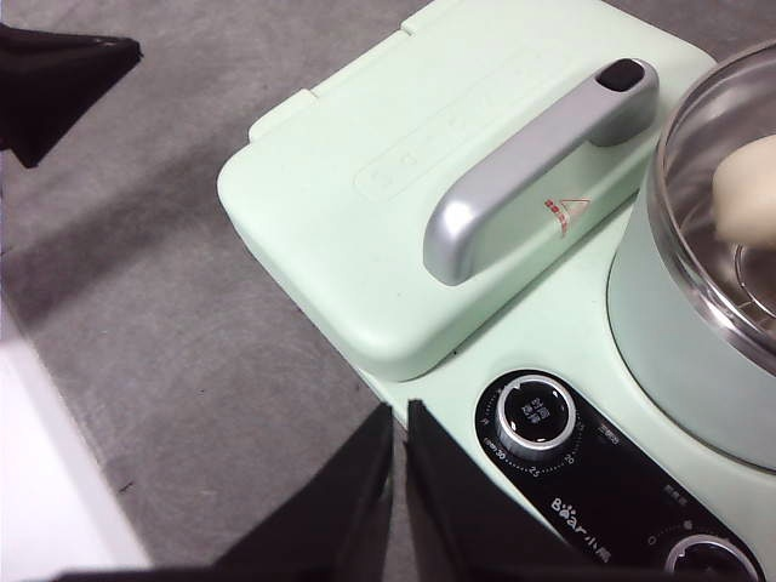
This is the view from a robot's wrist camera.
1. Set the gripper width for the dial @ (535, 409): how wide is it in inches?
1.3
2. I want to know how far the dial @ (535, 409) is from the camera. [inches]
9.1
